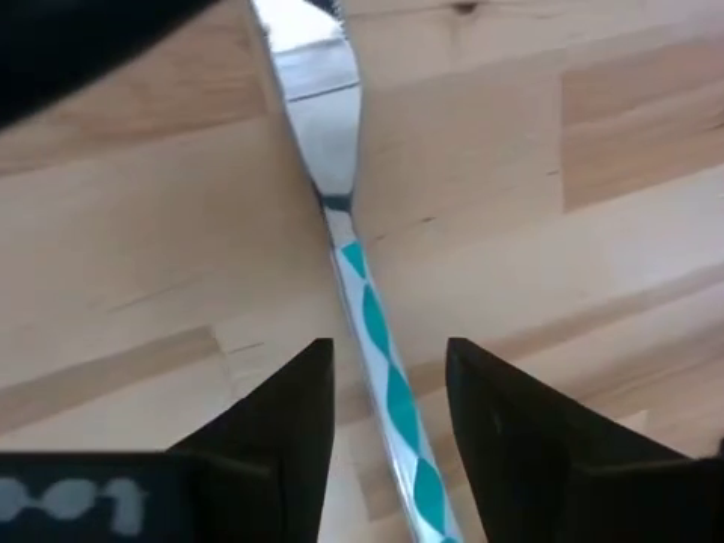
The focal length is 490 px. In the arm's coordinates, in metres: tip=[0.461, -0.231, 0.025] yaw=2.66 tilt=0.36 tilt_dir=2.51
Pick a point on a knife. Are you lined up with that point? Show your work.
Knife: pixel (371, 323)
Spot straight below the gripper: (370, 329)
Offset right in the picture ≈ 0.000 m
Offset up in the picture ≈ 0.001 m
Picture right, in the arm's axes = (cos(yaw), sin(yaw)) = (cos(2.66), sin(2.66)) = (-0.886, 0.463)
Picture up, in the arm's axes = (-sin(yaw), cos(yaw)) = (-0.463, -0.886)
Move = offset right * picture right + offset up * picture up = 0.000 * (-0.886, 0.463) + 0.001 * (-0.463, -0.886) = (0.000, -0.001) m
Target = tip + move = (0.461, -0.231) + (0.000, -0.001) = (0.461, -0.232) m
Distance to move = sqrt(0.000^2 + (-0.001)^2) = 0.001 m
Lined up (within 0.02 m)? 0.001 < 0.02, so yes
